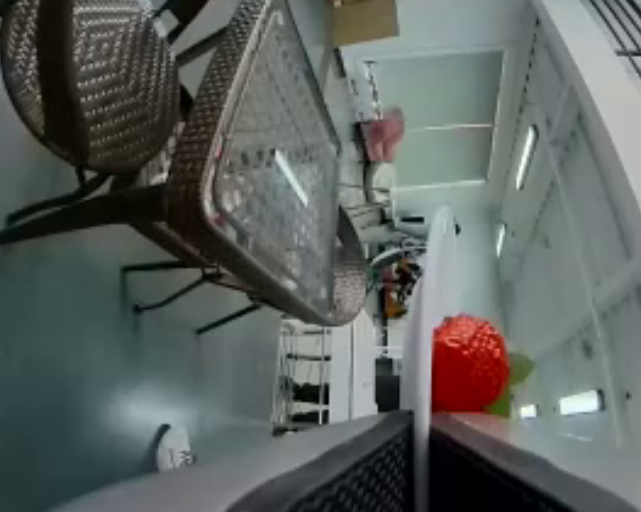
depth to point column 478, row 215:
672 centimeters
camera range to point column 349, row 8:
390 centimeters
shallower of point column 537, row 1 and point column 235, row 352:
Point column 235, row 352
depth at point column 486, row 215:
667 centimeters
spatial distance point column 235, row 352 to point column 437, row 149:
555 centimeters
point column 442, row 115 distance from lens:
543 centimeters
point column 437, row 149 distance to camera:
612 centimeters
